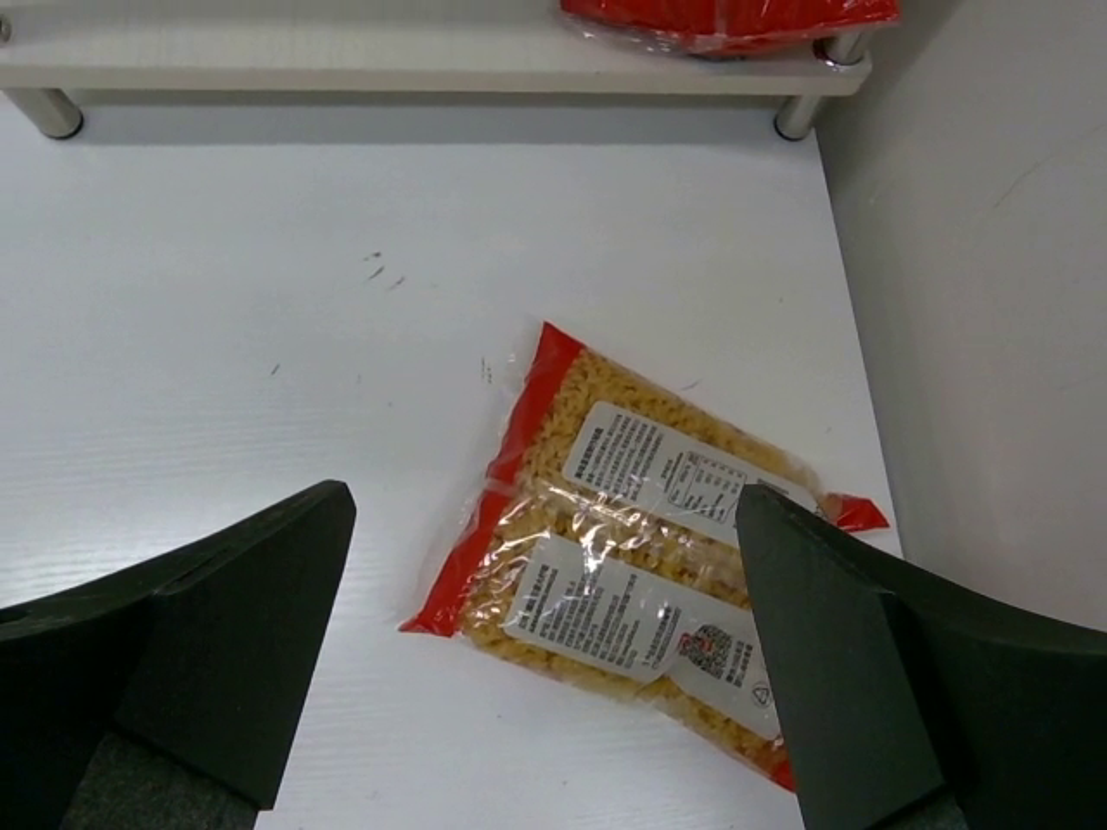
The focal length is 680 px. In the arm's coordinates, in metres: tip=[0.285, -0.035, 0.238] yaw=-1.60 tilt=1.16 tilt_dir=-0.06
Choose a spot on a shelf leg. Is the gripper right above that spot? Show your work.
Shelf leg: at (47, 108)
Spot straight below the gripper: (526, 559)
Error right in the picture ≈ -0.277 m
Error up in the picture ≈ 0.247 m
Picture right, in the arm's axes = (cos(yaw), sin(yaw)) = (cos(-1.60), sin(-1.60)) = (-0.029, -1.000)
Picture up, in the arm's axes = (-sin(yaw), cos(yaw)) = (1.000, -0.029)
Move = error right * picture right + error up * picture up = -0.277 * (-0.029, -1.000) + 0.247 * (1.000, -0.029) = (0.255, 0.270) m
Goal = tip + move = (0.285, -0.035) + (0.255, 0.270) = (0.540, 0.235) m
Distance to move = sqrt(0.255^2 + 0.270^2) = 0.371 m
Lined up (within 0.02 m)? 0.371 >= 0.02, so no
